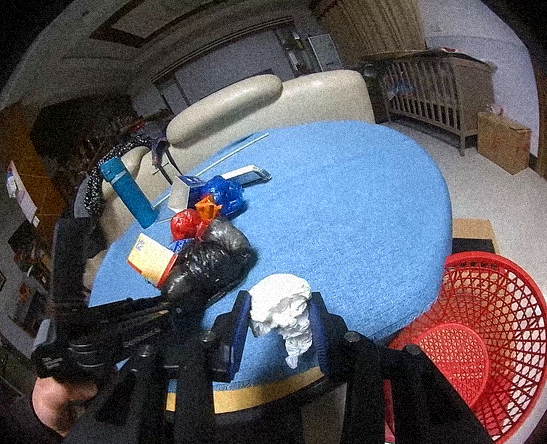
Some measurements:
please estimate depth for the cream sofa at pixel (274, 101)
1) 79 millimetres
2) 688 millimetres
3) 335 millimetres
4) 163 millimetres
2)

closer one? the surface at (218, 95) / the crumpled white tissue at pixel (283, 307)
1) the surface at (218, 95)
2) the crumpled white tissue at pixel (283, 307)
2)

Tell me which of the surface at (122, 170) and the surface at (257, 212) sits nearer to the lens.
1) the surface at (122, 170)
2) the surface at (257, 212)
2)

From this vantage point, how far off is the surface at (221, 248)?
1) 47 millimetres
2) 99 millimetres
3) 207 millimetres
3)

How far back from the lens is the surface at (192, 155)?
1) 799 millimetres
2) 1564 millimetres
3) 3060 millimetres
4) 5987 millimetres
1)

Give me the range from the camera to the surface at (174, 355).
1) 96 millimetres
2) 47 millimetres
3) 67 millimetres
3)

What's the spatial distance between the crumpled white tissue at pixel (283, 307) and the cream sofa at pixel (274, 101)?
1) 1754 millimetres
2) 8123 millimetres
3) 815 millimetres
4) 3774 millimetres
3)

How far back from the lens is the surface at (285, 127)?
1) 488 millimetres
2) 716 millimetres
2)

